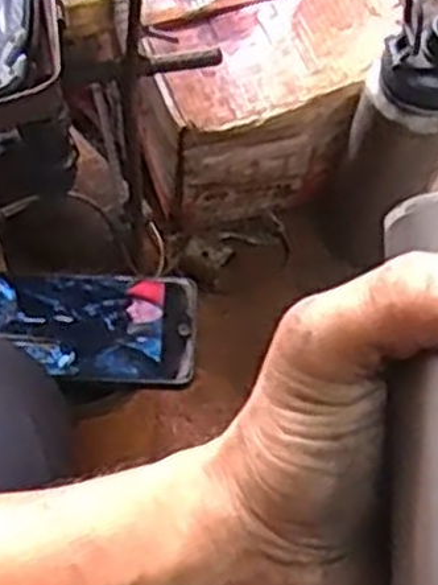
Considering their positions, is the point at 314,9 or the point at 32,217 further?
the point at 314,9

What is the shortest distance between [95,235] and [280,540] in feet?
1.743

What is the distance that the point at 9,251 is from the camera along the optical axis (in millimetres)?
701

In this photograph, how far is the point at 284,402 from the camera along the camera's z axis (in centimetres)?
23.6

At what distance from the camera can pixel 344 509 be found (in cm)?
23.9

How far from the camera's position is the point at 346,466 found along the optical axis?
9.23 inches

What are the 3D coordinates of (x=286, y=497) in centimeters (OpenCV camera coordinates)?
(1.7, 5.1, 23.6)

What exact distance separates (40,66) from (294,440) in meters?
0.309

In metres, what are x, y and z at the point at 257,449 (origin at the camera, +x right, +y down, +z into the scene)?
(0.010, 0.040, 0.242)

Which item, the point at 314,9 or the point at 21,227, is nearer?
the point at 21,227

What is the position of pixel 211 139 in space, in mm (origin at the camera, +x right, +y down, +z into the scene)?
(-6, -123, 737)

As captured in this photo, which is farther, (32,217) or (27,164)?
(27,164)

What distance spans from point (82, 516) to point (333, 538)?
0.235 feet

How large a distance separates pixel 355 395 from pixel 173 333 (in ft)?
1.174

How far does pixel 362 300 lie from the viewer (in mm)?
216

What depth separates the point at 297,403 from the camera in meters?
0.233

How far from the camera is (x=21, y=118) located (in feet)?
1.565

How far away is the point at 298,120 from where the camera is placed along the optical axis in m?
0.754

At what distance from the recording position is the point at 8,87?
1.530ft

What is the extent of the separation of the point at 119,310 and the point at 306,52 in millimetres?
292

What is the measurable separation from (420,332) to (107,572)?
0.364ft
